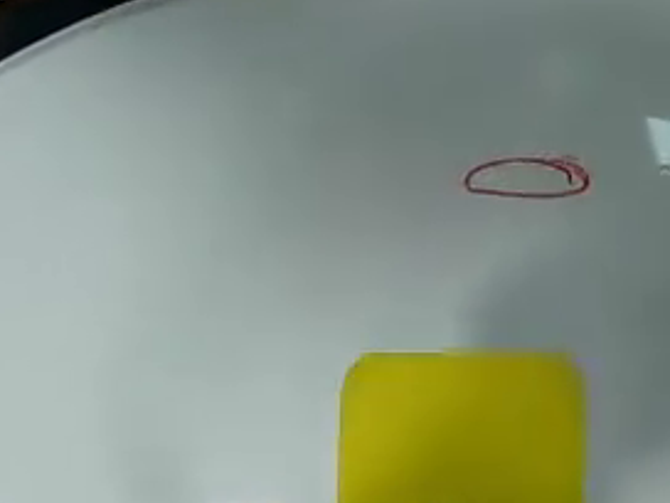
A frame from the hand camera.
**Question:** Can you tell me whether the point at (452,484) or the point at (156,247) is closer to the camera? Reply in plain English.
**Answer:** It looks like the point at (452,484) is nearer.

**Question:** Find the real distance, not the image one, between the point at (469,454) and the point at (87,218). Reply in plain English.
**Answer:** Estimated: 9 inches.

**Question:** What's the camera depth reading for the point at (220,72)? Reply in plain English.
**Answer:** Roughly 10 inches.

